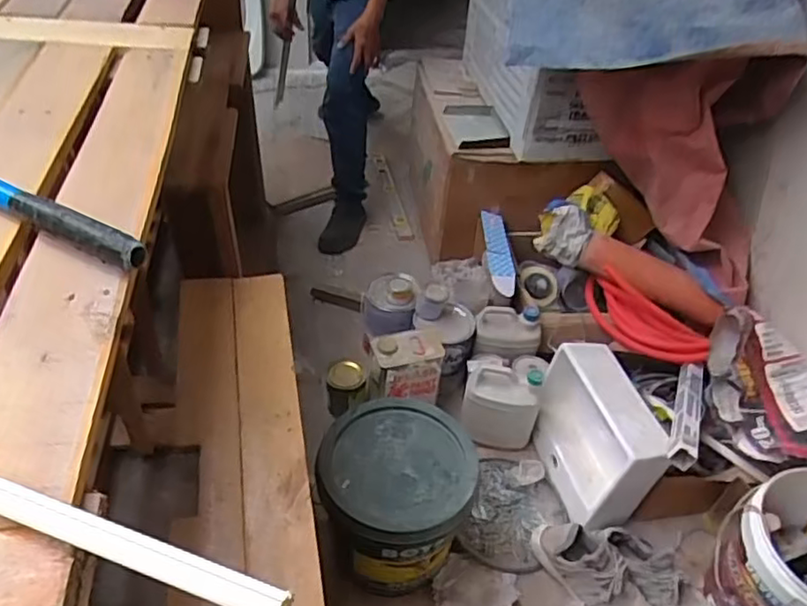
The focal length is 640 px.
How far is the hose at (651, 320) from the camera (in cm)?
172.4
